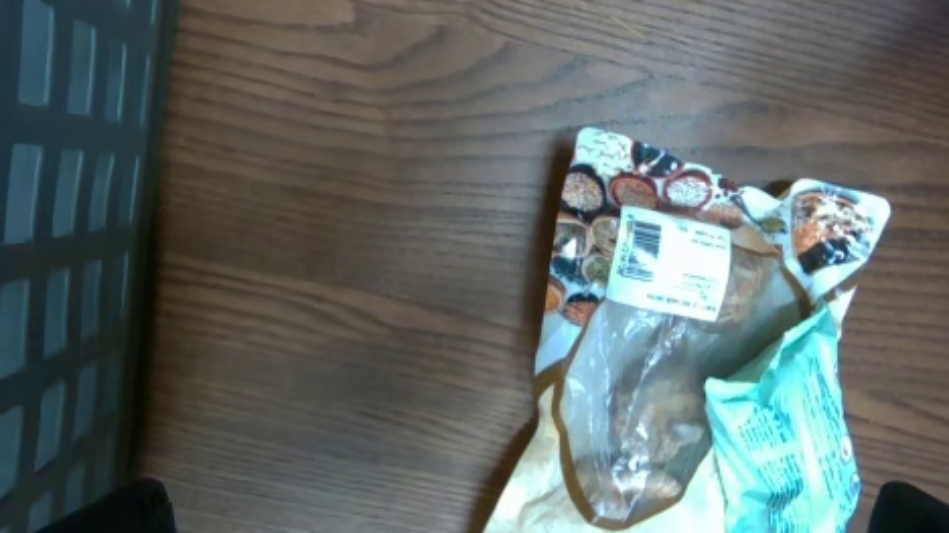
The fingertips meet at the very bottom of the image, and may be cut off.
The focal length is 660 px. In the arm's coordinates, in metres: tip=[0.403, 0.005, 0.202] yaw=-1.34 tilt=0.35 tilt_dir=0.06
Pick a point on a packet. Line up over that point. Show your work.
Packet: at (678, 503)
Going straight down, the gripper lands at: (482, 309)
Error right in the image ≈ 0.087 m
Error up in the image ≈ -0.084 m
Image right, in the arm's axes = (cos(yaw), sin(yaw)) = (cos(-1.34), sin(-1.34)) = (0.229, -0.973)
Image up, in the arm's axes = (-sin(yaw), cos(yaw)) = (0.973, 0.229)
Move = error right · image right + error up · image up = 0.087 · (0.229, -0.973) + (-0.084) · (0.973, 0.229) = (-0.062, -0.104) m
New position = tip + move = (0.403, 0.005) + (-0.062, -0.104) = (0.341, -0.099) m
Length of the move = √((-0.062)² + (-0.104)²) = 0.121 m
Lined up before moving (within 0.02 m)? 0.121 ≥ 0.02, so no
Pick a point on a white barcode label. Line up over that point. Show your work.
White barcode label: at (668, 276)
Going straight down, the gripper lands at: (482, 309)
Error right in the image ≈ 0.077 m
Error up in the image ≈ 0.018 m
Image right, in the arm's axes = (cos(yaw), sin(yaw)) = (cos(-1.34), sin(-1.34)) = (0.229, -0.973)
Image up, in the arm's axes = (-sin(yaw), cos(yaw)) = (0.973, 0.229)
Move = error right · image right + error up · image up = 0.077 · (0.229, -0.973) + 0.018 · (0.973, 0.229) = (0.035, -0.071) m
New position = tip + move = (0.403, 0.005) + (0.035, -0.071) = (0.438, -0.066) m
Length of the move = √(0.035² + (-0.071)²) = 0.079 m
Lined up before moving (within 0.02 m)? 0.079 ≥ 0.02, so no
